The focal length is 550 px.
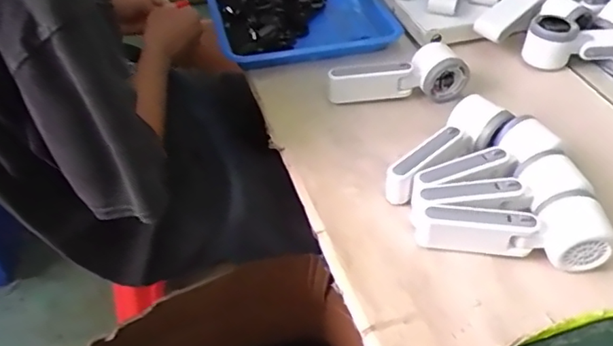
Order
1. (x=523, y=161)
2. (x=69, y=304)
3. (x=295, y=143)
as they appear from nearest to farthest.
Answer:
(x=523, y=161), (x=295, y=143), (x=69, y=304)

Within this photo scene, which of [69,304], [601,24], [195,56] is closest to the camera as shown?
[601,24]

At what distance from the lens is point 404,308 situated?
0.466m

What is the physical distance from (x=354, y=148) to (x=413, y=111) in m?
0.100

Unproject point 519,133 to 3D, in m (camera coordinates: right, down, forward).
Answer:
(0.218, -0.040, 0.559)

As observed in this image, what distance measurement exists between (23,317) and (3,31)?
1019mm

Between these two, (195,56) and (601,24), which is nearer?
(601,24)

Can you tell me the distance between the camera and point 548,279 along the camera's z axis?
0.486 metres

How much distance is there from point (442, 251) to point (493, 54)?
36.7 cm

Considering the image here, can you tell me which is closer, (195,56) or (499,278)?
(499,278)

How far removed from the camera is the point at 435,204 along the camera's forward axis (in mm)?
505

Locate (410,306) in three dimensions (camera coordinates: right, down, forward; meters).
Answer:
(0.088, 0.114, 0.466)

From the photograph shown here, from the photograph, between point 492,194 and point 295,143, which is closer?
point 492,194

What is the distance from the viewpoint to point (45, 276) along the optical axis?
4.301 ft

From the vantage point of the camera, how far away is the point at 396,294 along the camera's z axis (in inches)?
18.73

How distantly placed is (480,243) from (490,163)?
0.297 ft

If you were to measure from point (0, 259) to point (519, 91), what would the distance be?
1181mm

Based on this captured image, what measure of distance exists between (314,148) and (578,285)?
11.69 inches

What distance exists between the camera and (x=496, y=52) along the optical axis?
2.482 feet

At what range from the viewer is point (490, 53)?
29.92 inches

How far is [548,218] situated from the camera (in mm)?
492

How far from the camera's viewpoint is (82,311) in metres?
1.281

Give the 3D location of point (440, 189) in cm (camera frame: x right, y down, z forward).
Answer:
(12.8, 1.6, 52.2)
